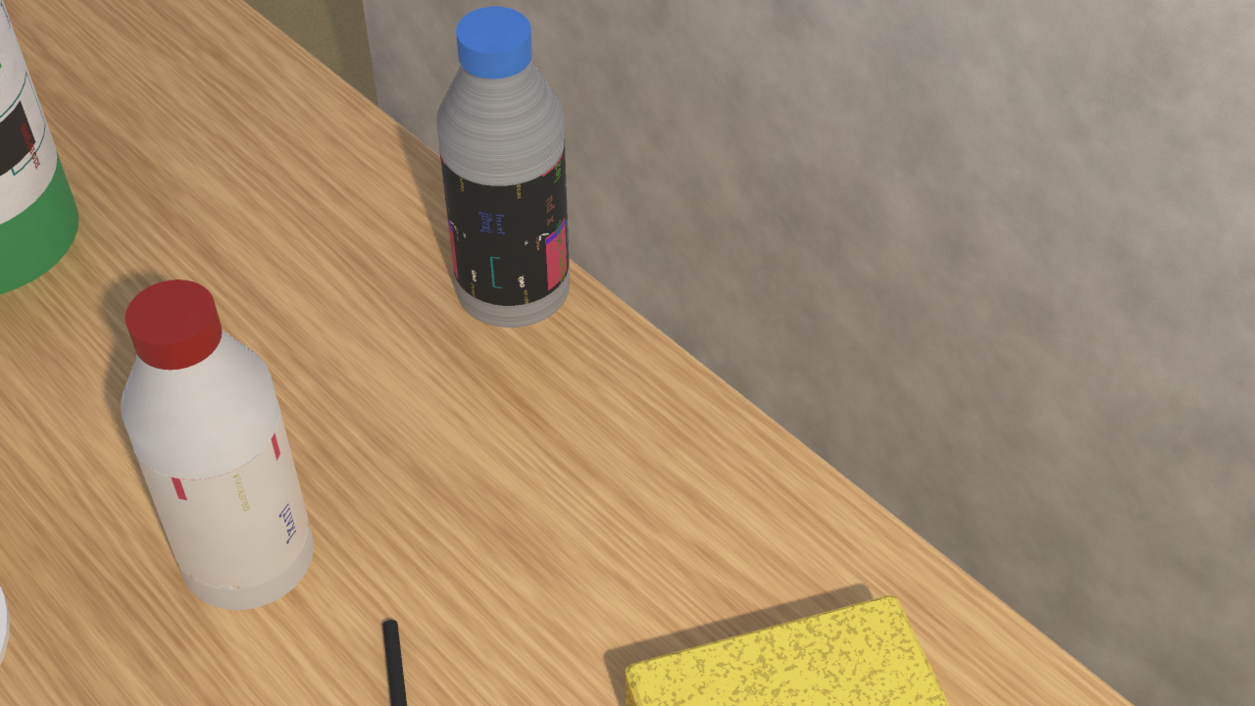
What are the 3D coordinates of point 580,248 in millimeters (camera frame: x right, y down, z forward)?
(-40, -90, 1374)

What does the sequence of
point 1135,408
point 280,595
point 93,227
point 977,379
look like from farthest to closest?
point 977,379, point 1135,408, point 93,227, point 280,595

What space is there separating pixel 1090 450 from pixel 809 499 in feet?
1.30

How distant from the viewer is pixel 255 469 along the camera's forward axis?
580mm

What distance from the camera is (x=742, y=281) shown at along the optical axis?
1208 millimetres

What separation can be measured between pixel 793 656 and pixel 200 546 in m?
0.23

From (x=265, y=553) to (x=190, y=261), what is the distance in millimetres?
203

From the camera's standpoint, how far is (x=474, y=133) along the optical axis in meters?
0.65

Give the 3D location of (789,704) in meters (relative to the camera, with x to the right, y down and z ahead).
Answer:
(0.058, 0.125, 0.569)

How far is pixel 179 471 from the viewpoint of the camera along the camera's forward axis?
566 millimetres

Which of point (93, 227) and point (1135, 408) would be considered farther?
point (1135, 408)

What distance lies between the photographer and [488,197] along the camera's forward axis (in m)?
0.67

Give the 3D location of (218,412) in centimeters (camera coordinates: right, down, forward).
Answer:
(-14.3, 2.1, 55.6)

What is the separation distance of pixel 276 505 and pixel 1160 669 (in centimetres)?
69.6

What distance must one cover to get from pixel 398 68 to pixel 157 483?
92.7cm

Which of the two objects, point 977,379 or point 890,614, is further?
point 977,379

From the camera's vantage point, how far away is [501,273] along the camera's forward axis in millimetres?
707

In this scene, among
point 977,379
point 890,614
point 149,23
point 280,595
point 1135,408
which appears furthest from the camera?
point 977,379

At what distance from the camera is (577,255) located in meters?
1.39

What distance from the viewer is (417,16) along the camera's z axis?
54.08 inches

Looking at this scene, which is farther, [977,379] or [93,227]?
[977,379]

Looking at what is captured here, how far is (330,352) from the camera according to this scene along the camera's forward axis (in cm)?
72.5

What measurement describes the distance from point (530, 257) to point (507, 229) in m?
0.02
